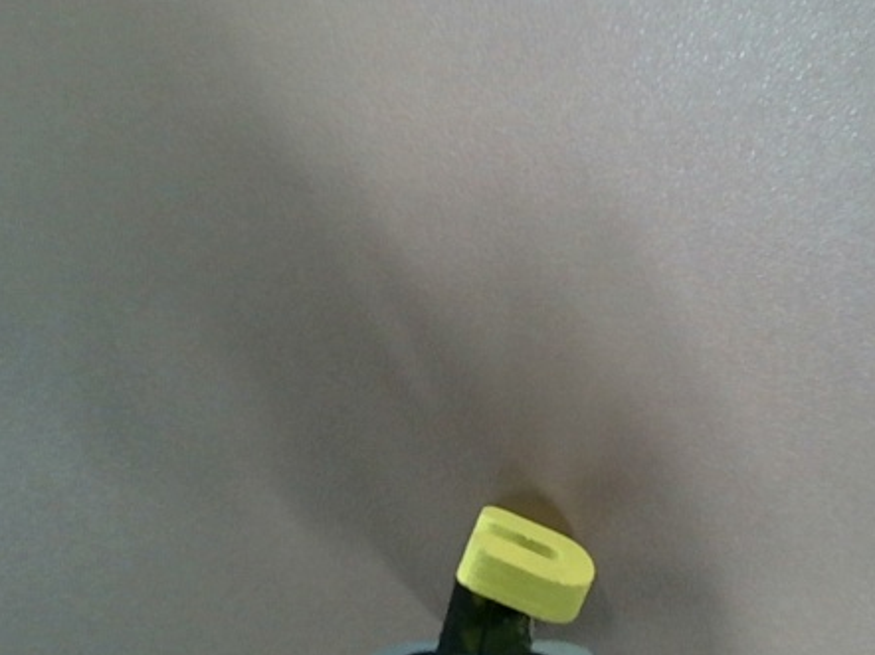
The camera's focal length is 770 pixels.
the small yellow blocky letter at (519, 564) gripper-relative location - 0.7 centimetres to the right, 2.3 centimetres up, 3.0 centimetres back
